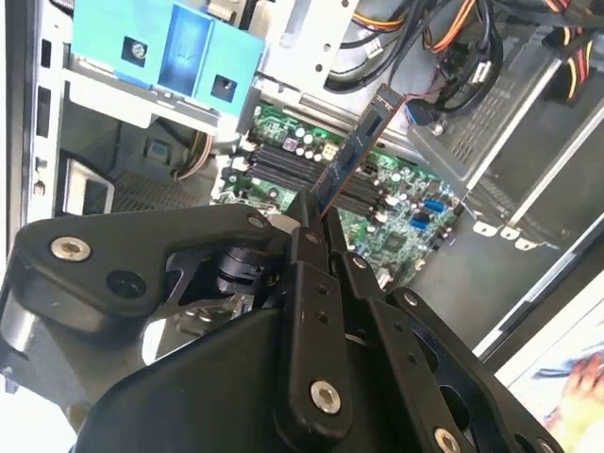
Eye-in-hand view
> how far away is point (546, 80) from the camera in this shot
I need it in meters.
0.21
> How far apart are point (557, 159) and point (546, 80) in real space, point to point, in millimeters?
50
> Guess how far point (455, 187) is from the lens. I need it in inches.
10
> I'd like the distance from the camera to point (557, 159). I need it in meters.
0.23
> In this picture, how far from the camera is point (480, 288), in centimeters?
34
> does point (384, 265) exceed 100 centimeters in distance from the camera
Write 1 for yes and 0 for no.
0
